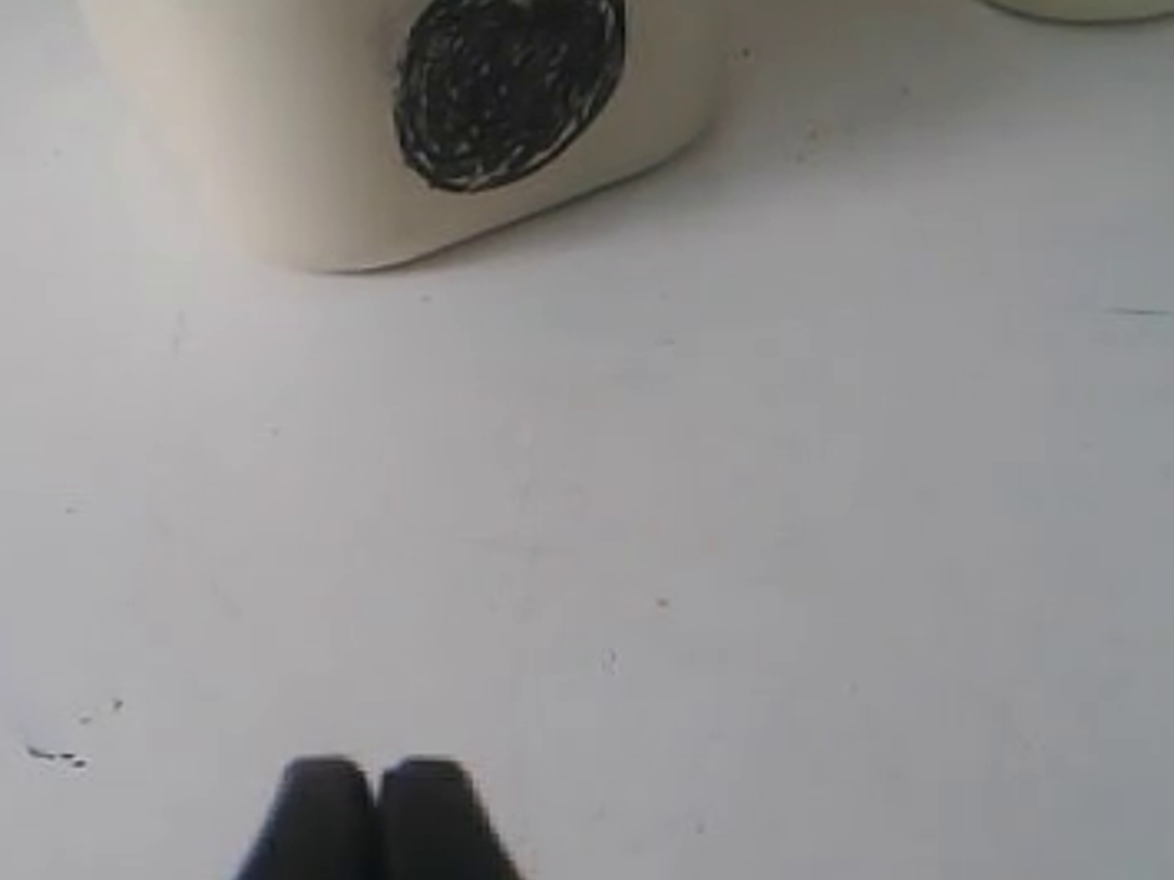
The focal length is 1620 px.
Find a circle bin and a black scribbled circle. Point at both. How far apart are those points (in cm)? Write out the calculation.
Circle bin: pixel (391, 44), depth ~ 41.3 cm
Black scribbled circle: pixel (514, 54), depth ~ 42.9 cm
Difference across the image ~ 3.3 cm
Depth difference = 42.9 - 41.3 = 1.6 cm
Distance = sqrt(difference across the image**2 + depth difference**2) = sqrt(3.3**2 + 1.6**2) = 3.7 cm
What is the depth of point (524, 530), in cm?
37.4
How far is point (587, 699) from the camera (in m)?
0.330
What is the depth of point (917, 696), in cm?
31.7
